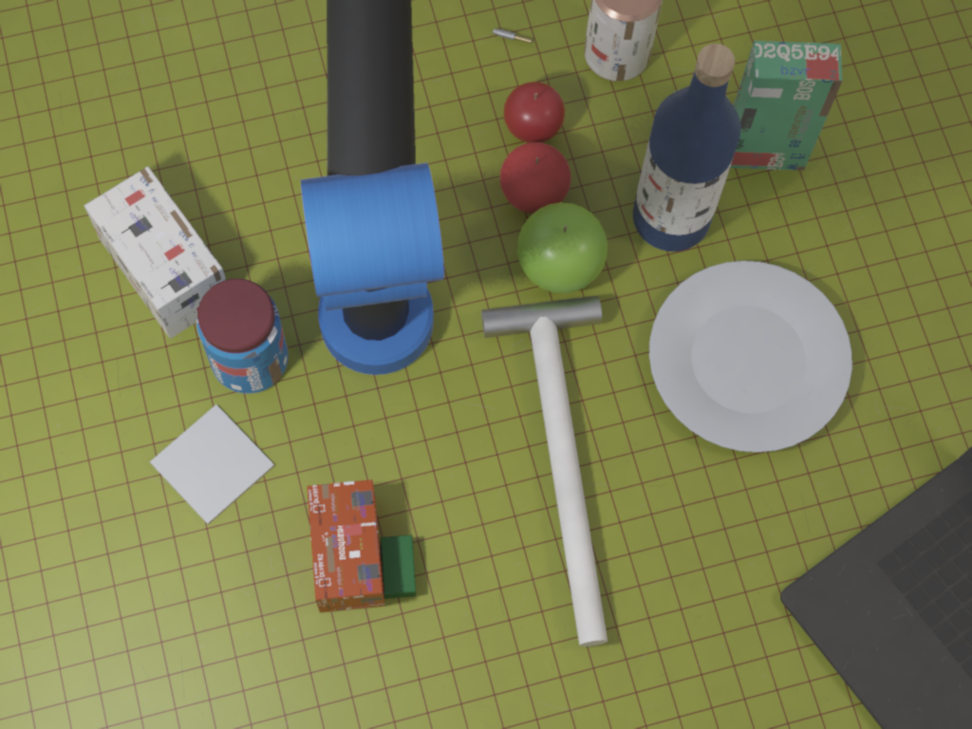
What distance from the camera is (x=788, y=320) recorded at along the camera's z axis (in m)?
1.663

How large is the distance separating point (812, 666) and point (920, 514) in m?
0.172

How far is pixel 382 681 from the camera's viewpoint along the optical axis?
5.072ft

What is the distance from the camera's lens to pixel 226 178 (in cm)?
170.6

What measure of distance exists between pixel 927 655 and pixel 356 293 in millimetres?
594

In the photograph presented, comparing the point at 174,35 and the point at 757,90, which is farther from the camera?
the point at 174,35

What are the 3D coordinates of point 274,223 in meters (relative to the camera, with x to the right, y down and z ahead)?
(-0.203, -0.135, 1.691)

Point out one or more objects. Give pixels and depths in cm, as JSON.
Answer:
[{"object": "plate", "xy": [750, 356], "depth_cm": 165.1}, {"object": "box", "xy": [785, 102], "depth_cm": 159.2}]

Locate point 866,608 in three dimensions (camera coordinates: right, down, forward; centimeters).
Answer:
(33.7, 21.7, 156.4)

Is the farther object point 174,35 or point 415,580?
point 174,35

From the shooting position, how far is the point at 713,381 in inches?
64.63

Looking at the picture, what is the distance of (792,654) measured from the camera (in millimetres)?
1561

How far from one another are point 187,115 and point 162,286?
0.740ft

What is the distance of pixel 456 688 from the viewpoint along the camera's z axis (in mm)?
1545

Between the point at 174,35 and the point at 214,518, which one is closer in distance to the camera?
the point at 214,518

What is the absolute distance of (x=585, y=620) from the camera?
1.543 meters

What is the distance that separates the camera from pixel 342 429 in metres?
1.623
